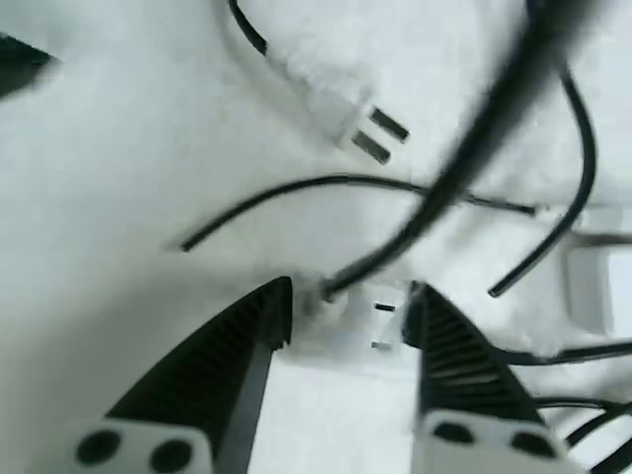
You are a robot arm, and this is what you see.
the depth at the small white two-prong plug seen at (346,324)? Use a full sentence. The distance between the lens and the small white two-prong plug seen at (346,324) is 162 mm.
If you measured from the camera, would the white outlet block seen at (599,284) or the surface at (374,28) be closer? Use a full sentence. Looking at the white outlet block seen at (599,284) and the surface at (374,28), what sits nearer the lens is the white outlet block seen at (599,284).
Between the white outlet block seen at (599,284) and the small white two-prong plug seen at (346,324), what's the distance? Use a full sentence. The estimated distance from the small white two-prong plug seen at (346,324) to the white outlet block seen at (599,284) is 85 mm.
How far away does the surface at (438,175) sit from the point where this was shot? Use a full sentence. The distance between the lens and the surface at (438,175) is 170 mm.
